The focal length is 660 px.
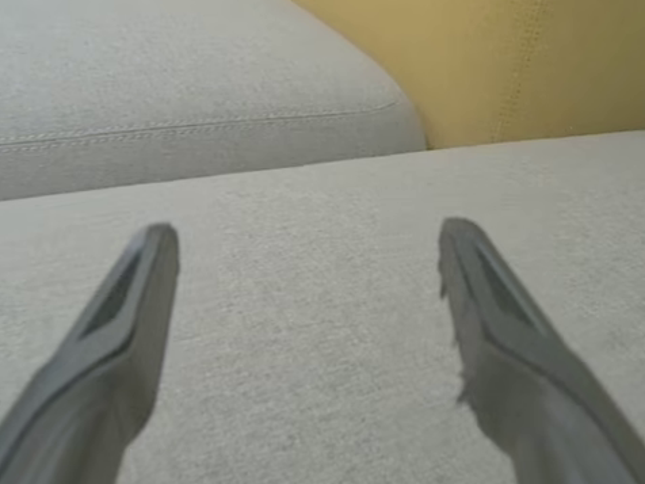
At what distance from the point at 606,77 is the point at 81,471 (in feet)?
2.10

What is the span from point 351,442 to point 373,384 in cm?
2.7

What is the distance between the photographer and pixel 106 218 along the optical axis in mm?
315

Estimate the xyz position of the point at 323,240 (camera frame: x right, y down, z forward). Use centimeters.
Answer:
(0.0, -0.1, 31.5)

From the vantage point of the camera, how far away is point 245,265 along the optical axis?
290 millimetres

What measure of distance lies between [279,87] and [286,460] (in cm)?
40.5

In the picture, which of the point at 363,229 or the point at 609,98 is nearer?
the point at 363,229

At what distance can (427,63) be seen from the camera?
0.66 meters

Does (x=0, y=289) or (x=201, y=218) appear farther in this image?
(x=201, y=218)

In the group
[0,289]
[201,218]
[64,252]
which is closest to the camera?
[0,289]

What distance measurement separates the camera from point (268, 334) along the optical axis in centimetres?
25.1

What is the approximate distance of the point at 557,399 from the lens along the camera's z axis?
74mm

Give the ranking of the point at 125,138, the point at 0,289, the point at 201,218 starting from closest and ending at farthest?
the point at 0,289 < the point at 201,218 < the point at 125,138

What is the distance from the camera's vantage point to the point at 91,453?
72mm

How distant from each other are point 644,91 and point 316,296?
1.708ft

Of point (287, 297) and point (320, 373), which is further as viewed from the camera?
point (287, 297)

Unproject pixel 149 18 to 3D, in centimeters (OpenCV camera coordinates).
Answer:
(-16.2, -20.9, 59.8)

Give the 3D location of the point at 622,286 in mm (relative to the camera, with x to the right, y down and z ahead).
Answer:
(137, 20, 308)

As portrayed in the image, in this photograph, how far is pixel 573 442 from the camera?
70 millimetres

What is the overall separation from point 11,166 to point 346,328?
1.008ft

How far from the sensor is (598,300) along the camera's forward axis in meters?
0.30

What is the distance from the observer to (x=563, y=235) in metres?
0.34

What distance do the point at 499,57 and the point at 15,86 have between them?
41.4cm
